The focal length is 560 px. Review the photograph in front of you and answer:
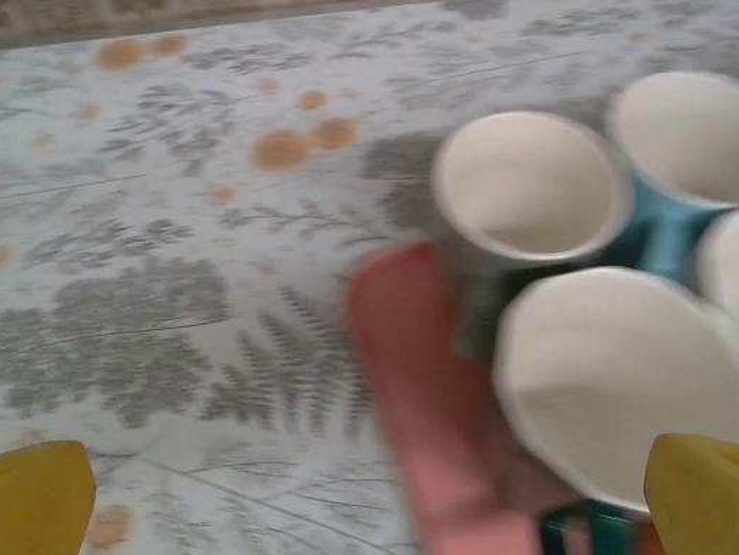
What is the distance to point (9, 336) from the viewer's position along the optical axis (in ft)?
1.04

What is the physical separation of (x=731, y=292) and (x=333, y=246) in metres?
0.21

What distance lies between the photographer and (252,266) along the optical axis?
340 mm

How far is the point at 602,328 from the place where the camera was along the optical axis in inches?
8.29

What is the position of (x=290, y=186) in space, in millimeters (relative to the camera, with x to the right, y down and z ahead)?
(-53, -61, 372)

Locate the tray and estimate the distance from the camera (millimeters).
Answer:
[425,388], 297 millimeters

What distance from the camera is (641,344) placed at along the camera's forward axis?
0.21 m

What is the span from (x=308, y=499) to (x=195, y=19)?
0.42m

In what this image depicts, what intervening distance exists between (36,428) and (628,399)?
287mm

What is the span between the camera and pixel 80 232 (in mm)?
355

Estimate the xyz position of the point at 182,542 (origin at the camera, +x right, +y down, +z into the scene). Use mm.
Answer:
(-89, 125, 263)

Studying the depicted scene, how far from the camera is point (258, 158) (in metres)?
0.39

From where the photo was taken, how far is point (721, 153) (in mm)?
272

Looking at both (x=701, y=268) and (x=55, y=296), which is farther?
(x=55, y=296)

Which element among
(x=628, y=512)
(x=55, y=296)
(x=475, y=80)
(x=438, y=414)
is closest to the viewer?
(x=628, y=512)

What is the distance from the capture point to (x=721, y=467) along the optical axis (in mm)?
78

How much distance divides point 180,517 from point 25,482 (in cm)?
21.5
